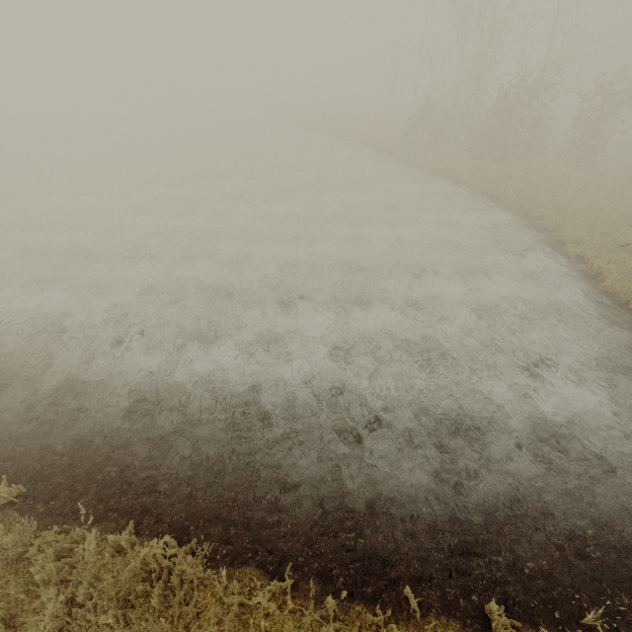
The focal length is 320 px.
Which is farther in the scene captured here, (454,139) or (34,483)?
(454,139)

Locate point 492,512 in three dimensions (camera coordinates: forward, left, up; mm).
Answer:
(5672, -3164, -3518)

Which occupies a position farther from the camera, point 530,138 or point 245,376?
point 530,138

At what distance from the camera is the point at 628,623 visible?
4.52m

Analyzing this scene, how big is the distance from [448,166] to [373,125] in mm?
18332

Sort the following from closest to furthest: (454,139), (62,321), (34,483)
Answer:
1. (34,483)
2. (62,321)
3. (454,139)

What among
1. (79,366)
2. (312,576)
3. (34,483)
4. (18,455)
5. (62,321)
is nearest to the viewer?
(312,576)

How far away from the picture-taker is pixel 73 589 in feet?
15.2

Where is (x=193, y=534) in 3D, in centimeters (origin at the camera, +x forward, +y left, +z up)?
(537, 209, -372)

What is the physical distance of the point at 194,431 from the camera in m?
6.93

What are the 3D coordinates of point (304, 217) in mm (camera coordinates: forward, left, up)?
(17250, 620, 5364)

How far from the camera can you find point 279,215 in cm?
1748

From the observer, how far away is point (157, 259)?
13336 mm

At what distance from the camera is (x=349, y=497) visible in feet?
19.2

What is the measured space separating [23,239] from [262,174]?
49.4ft

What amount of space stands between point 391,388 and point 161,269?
10088mm

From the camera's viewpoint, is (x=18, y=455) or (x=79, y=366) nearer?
(x=18, y=455)

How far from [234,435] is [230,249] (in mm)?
9459

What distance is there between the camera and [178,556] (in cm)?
482

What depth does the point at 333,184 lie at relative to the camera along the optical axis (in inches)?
862

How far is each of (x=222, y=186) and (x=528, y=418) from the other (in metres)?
21.5

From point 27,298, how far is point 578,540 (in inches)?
632
